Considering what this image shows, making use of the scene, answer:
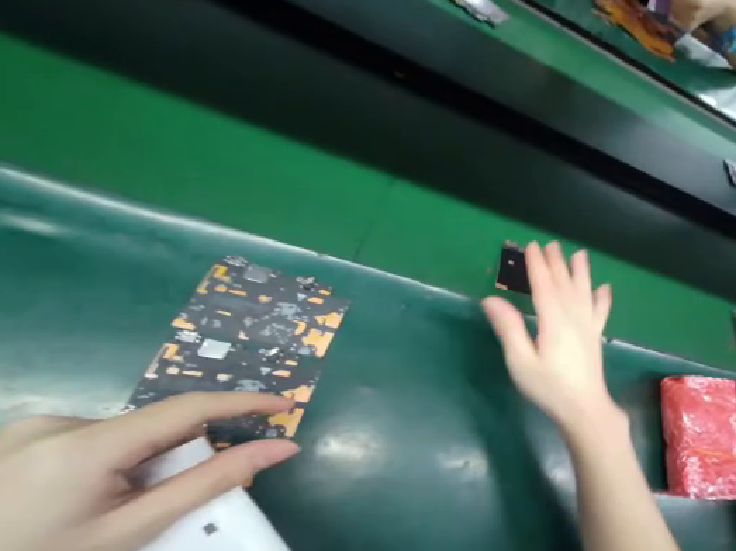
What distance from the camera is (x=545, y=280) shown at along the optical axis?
293 mm

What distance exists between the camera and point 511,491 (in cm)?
31.7

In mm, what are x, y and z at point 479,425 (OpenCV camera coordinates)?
(85, 157, 335)

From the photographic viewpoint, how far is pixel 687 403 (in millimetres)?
322

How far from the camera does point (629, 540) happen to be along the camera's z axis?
22.7cm

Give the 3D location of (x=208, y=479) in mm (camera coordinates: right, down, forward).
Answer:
(-55, 99, 181)

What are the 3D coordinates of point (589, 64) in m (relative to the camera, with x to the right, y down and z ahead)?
(0.330, -0.425, 0.644)

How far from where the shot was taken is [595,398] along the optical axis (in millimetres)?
263

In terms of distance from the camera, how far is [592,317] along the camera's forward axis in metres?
0.296

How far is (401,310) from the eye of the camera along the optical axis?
0.361 meters

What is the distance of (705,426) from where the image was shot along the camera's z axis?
323mm

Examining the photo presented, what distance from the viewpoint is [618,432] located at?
255mm
